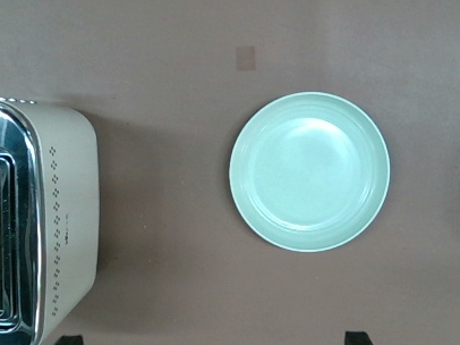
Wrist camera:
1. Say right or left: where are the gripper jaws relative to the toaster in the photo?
right
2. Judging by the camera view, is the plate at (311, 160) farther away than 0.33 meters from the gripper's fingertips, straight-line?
yep
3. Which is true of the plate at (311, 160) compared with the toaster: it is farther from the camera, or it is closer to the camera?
farther
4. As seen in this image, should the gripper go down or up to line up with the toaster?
up
